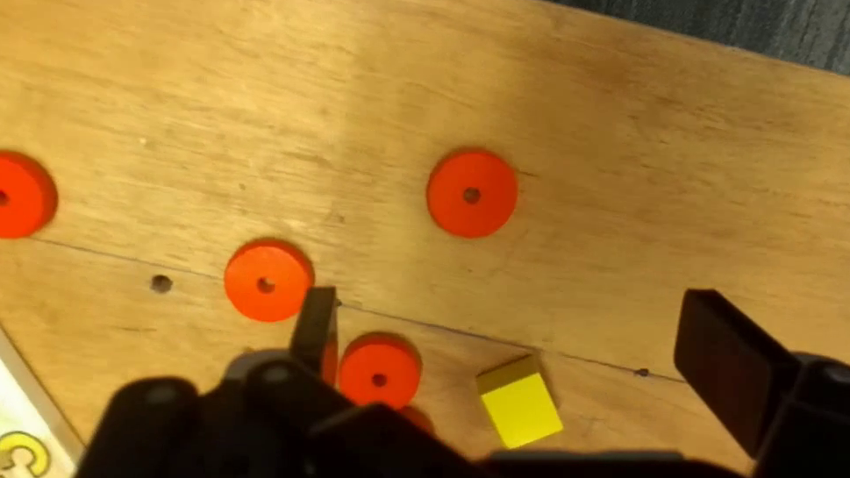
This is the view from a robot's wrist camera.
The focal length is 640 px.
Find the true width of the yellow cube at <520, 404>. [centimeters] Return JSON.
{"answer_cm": 2.9}
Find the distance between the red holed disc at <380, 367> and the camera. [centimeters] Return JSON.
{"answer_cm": 28.4}
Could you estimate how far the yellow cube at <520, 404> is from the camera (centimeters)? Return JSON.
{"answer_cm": 28.2}
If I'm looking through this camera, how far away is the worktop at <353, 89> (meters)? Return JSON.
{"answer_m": 0.255}
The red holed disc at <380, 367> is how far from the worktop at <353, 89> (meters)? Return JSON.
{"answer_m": 0.120}
